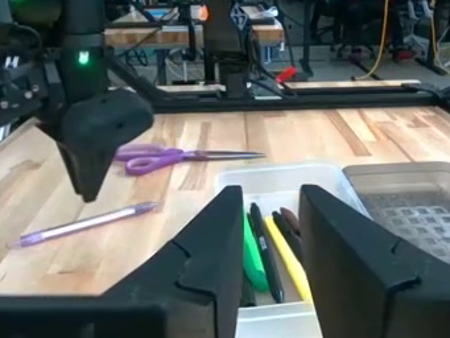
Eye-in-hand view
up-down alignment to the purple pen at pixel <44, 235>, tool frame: down: 187 mm
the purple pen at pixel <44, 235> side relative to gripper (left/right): left
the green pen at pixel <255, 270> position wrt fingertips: left: 1 mm, down: 166 mm and forward: 192 mm
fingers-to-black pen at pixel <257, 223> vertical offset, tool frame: down: 164 mm
